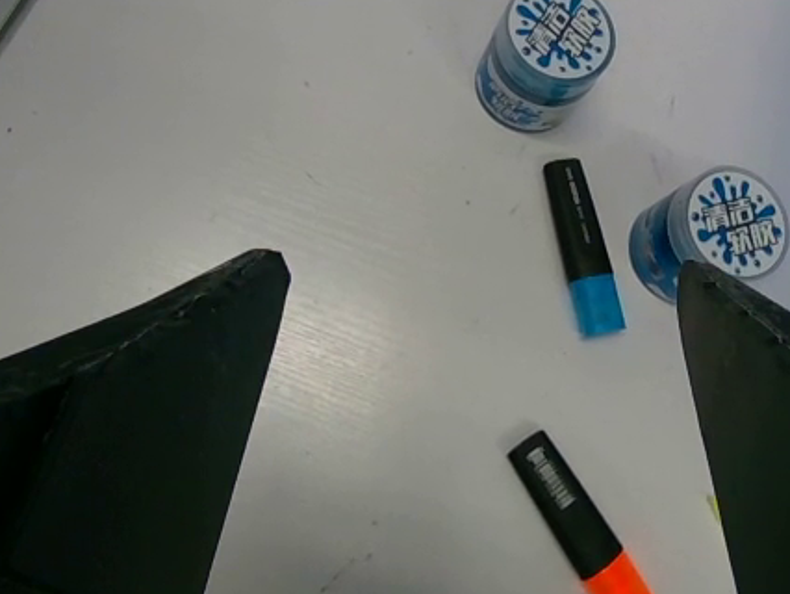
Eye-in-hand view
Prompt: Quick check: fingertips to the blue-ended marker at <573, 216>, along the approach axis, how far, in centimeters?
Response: 17.6 cm.

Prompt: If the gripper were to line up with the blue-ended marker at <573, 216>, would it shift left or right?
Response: Right.

